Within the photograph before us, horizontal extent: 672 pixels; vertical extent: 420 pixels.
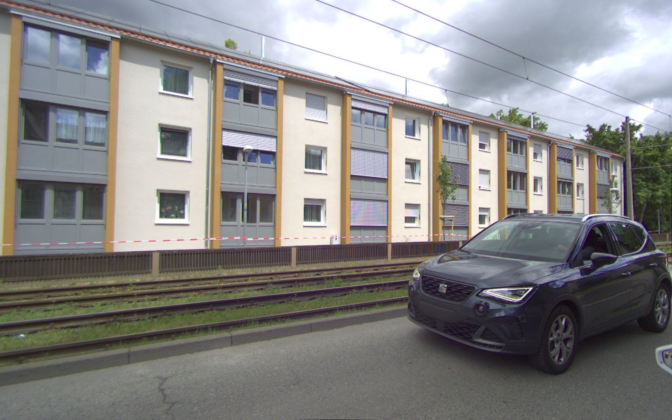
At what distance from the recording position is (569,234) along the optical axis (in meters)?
4.54

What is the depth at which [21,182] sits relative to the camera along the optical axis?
40.4 feet

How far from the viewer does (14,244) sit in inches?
460

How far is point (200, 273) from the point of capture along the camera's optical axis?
957cm

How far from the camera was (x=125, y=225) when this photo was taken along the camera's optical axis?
539 inches

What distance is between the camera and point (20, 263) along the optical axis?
790 centimetres

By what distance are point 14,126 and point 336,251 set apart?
11.6 m

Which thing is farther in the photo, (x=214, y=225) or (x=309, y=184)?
(x=309, y=184)

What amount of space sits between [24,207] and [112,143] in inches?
154

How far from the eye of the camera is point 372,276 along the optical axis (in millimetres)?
9507

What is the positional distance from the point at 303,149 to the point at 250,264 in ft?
29.5

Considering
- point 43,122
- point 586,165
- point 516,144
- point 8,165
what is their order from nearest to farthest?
point 8,165 < point 43,122 < point 516,144 < point 586,165

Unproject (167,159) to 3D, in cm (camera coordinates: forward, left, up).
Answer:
(1446, 719, 215)

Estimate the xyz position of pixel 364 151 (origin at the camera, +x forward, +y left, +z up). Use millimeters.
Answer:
(19197, -1464, 3254)

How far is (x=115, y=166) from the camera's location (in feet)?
44.4

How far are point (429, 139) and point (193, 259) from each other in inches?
671

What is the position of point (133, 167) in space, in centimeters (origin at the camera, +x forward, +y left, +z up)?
(1384, 824, 172)

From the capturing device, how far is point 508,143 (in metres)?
25.9

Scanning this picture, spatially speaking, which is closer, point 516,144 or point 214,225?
point 214,225

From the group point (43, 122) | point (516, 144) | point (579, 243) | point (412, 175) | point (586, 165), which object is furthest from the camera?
point (586, 165)

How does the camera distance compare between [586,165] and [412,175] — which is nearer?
[412,175]

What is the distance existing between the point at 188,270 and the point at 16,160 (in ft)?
25.6

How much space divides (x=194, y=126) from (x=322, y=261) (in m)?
8.36
